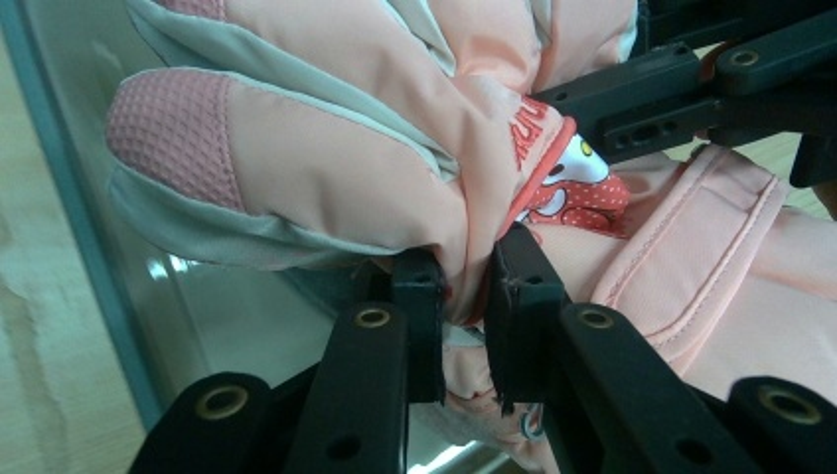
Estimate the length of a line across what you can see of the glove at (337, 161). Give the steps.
True size ≈ 9.4 cm
Opposite edges: (121, 161), (601, 161)
Apparent size = 601 - 121 = 480 px
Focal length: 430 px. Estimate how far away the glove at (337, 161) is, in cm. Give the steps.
Distance from the camera = focal length × true size / apparent size = 430 × 9.4 / 480 = 8.4 cm
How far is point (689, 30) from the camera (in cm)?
12.8
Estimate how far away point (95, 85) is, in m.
0.19
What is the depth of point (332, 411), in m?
0.05
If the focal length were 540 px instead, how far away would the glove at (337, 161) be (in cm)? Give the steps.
Distance from the camera = focal length × true size / apparent size = 540 × 9.4 / 480 = 10.6 cm
